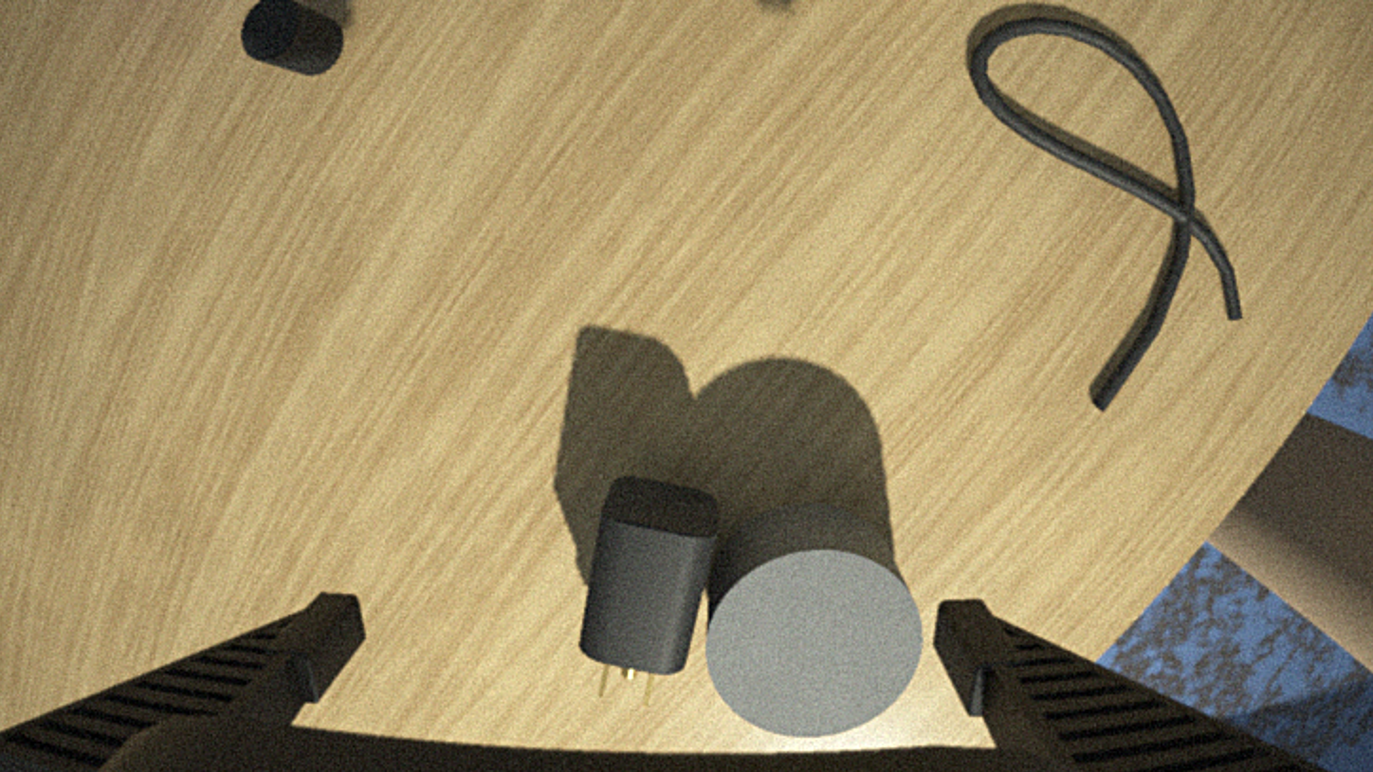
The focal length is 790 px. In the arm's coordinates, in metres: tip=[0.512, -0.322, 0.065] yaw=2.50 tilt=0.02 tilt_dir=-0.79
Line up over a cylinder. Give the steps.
Cylinder: pixel (810, 623)
Where the gripper would land: (675, 460)
Offset right in the picture: about 0.036 m
Offset up in the picture: about -0.032 m
Picture right, in the arm's axes = (cos(yaw), sin(yaw)) = (cos(2.50), sin(2.50)) = (-0.801, 0.598)
Picture up, in the arm's axes = (-sin(yaw), cos(yaw)) = (-0.598, -0.801)
Move = offset right * picture right + offset up * picture up = 0.036 * (-0.801, 0.598) + (-0.032) * (-0.598, -0.801) = (-0.010, 0.047) m
Goal = tip + move = (0.512, -0.322) + (-0.010, 0.047) = (0.502, -0.275) m
Length of the move = sqrt((-0.010)^2 + 0.047^2) = 0.048 m
Lined up already (within 0.02 m)? 0.048 >= 0.02, so no
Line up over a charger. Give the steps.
Charger: pixel (647, 577)
Where the gripper would land: (675, 460)
Offset right in the picture: about -0.005 m
Offset up in the picture: about -0.019 m
Picture right, in the arm's axes = (cos(yaw), sin(yaw)) = (cos(2.50), sin(2.50)) = (-0.801, 0.598)
Picture up, in the arm's axes = (-sin(yaw), cos(yaw)) = (-0.598, -0.801)
Move = offset right * picture right + offset up * picture up = -0.005 * (-0.801, 0.598) + (-0.019) * (-0.598, -0.801) = (0.015, 0.012) m
Goal = tip + move = (0.512, -0.322) + (0.015, 0.012) = (0.527, -0.310) m
Length of the move = sqrt(0.015^2 + 0.012^2) = 0.019 m
Lined up already (within 0.02 m)? 0.019 < 0.02, so yes
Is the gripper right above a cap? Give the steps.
Cap: pixel (291, 36)
Where the gripper would land: (675, 460)
Offset right in the picture: about -0.095 m
Offset up in the picture: about 0.120 m
Picture right, in the arm's axes = (cos(yaw), sin(yaw)) = (cos(2.50), sin(2.50)) = (-0.801, 0.598)
Picture up, in the arm's axes = (-sin(yaw), cos(yaw)) = (-0.598, -0.801)
Move = offset right * picture right + offset up * picture up = -0.095 * (-0.801, 0.598) + 0.120 * (-0.598, -0.801) = (0.004, -0.153) m
Goal = tip + move = (0.512, -0.322) + (0.004, -0.153) = (0.516, -0.475) m
Length of the move = sqrt(0.004^2 + (-0.153)^2) = 0.153 m
Lined up (within 0.02 m)? 0.153 >= 0.02, so no
